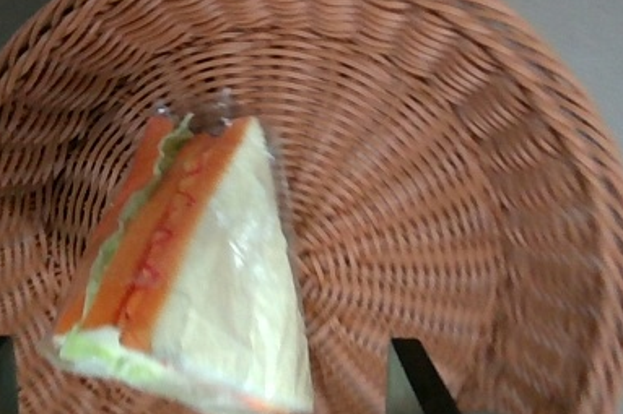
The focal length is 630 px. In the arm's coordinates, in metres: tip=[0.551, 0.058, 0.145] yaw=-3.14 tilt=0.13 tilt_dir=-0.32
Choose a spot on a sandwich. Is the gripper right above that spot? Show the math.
Sandwich: at (181, 312)
Where the gripper would land: (238, 272)
Offset right in the picture ≈ -0.012 m
Offset up in the picture ≈ -0.001 m
Picture right, in the arm's axes = (cos(yaw), sin(yaw)) = (cos(-3.14), sin(-3.14)) = (-1.000, -0.002)
Picture up, in the arm's axes = (-sin(yaw), cos(yaw)) = (0.002, -1.000)
Move = offset right · picture right + offset up · picture up = -0.012 · (-1.000, -0.002) + (-0.001) · (0.002, -1.000) = (0.012, 0.001) m
New position = tip + move = (0.551, 0.058) + (0.012, 0.001) = (0.563, 0.059) m
Distance to move = √(0.012² + 0.001²) = 0.012 m
Lined up (within 0.02 m)? 0.012 < 0.02, so yes
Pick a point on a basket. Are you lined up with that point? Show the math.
Basket: at (464, 210)
Where the gripper would land: (238, 272)
Offset right in the picture ≈ 0.092 m
Offset up in the picture ≈ 0.008 m
Picture right, in the arm's axes = (cos(yaw), sin(yaw)) = (cos(-3.14), sin(-3.14)) = (-1.000, -0.002)
Picture up, in the arm's axes = (-sin(yaw), cos(yaw)) = (0.002, -1.000)
Move = offset right · picture right + offset up · picture up = 0.092 · (-1.000, -0.002) + 0.008 · (0.002, -1.000) = (-0.092, -0.008) m
New position = tip + move = (0.551, 0.058) + (-0.092, -0.008) = (0.459, 0.050) m
Distance to move = √((-0.092)² + (-0.008)²) = 0.092 m
Lined up (within 0.02 m)? 0.092 ≥ 0.02, so no
